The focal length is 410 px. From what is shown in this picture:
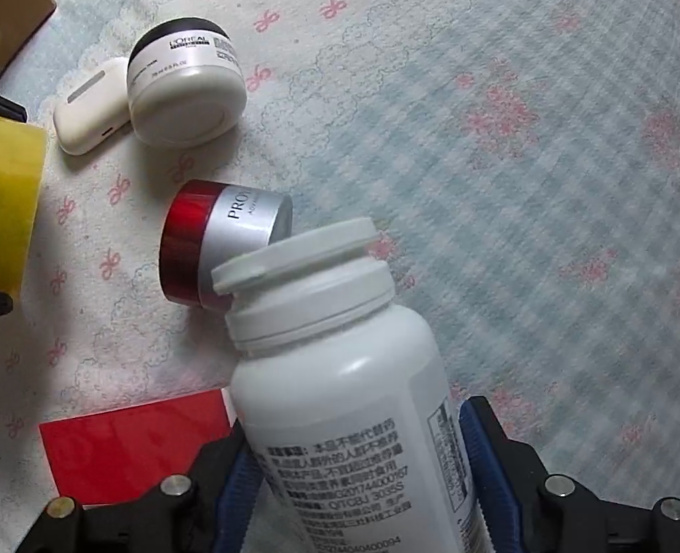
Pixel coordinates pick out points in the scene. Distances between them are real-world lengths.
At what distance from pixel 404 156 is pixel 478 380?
0.109 meters

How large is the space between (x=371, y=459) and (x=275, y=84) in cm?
18.1

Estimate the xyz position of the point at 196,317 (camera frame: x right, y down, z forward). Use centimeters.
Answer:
(-6.7, 1.9, 18.3)

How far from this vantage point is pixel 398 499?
72 millimetres

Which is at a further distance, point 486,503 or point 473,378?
point 473,378

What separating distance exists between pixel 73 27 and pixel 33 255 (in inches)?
6.25

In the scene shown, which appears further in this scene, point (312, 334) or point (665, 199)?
point (665, 199)

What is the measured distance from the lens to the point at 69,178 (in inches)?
7.50

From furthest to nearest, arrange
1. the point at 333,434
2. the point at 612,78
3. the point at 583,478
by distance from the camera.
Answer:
the point at 612,78 → the point at 583,478 → the point at 333,434

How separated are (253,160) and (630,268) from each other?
20.2 centimetres

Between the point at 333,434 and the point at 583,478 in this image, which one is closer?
the point at 333,434

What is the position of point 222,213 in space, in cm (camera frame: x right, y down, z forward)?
(-4.2, -2.3, 14.1)

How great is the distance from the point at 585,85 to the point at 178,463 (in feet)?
0.920

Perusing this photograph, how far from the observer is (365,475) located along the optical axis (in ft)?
0.234

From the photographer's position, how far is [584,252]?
180 mm

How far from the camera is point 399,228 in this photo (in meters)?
0.183

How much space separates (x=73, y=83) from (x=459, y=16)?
0.770 feet

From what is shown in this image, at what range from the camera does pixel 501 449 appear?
83mm

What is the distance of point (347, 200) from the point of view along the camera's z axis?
7.26 inches

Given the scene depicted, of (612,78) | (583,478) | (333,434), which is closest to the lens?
(333,434)

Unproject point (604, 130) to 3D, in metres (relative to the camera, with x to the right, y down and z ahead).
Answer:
(0.147, -0.085, 0.186)

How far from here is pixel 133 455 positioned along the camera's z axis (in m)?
0.141

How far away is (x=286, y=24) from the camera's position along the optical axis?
193 millimetres
